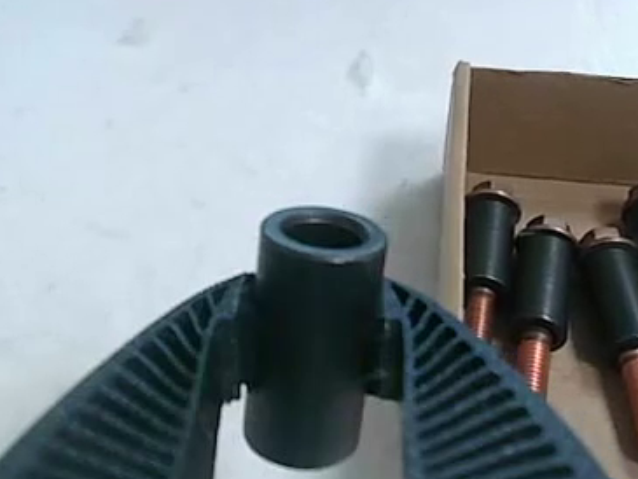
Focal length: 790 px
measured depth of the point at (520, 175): 29 centimeters.
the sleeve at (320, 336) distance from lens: 12 centimeters.
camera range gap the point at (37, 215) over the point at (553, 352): 5 centimeters.
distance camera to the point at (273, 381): 13 centimeters.
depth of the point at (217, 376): 12 centimeters.
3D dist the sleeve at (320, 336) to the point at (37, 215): 20 centimeters.
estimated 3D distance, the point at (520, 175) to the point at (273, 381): 19 centimeters.
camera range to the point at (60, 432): 10 centimeters.
